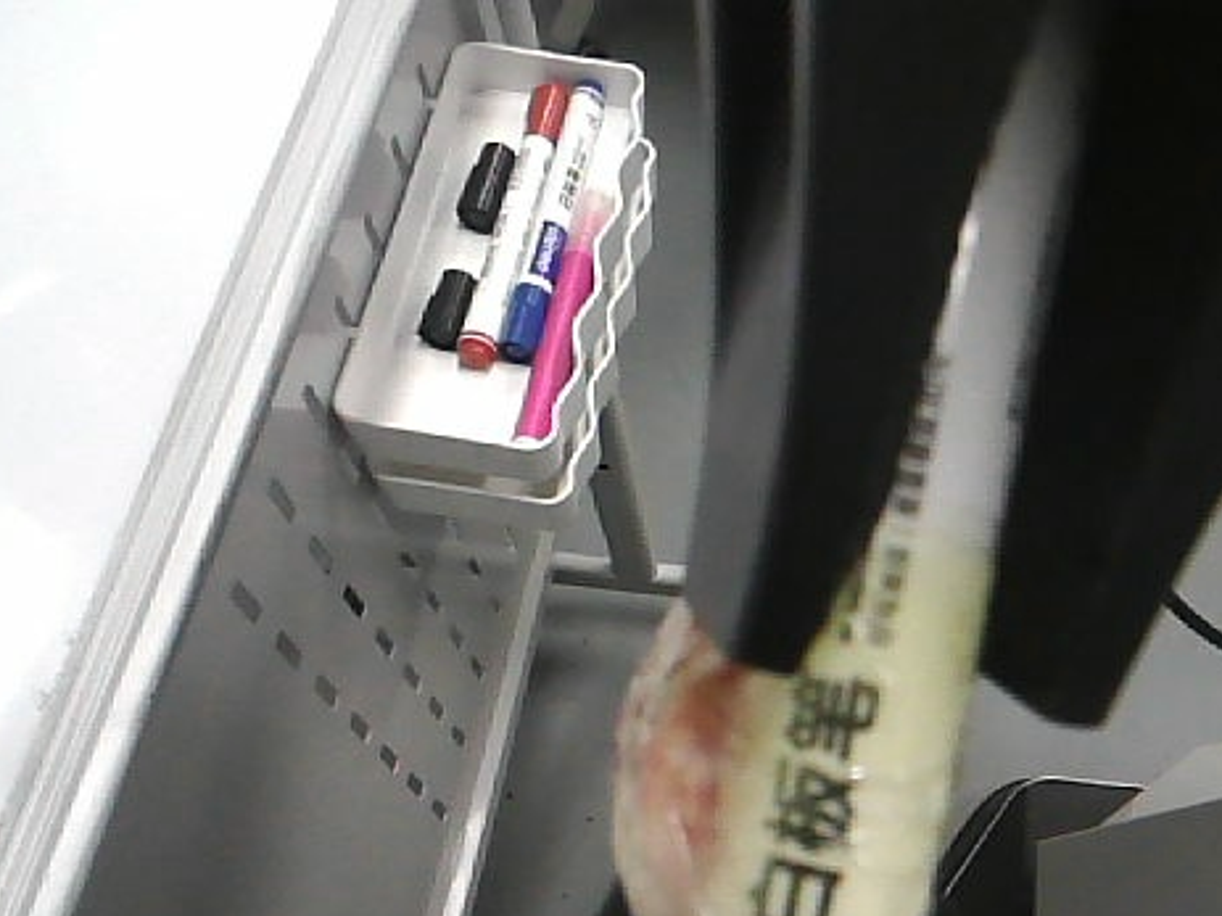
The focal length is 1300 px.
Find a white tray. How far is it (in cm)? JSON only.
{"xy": [431, 421], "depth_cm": 50.6}
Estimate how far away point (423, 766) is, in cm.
64.8
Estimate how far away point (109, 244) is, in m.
0.312
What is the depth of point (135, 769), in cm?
29.5
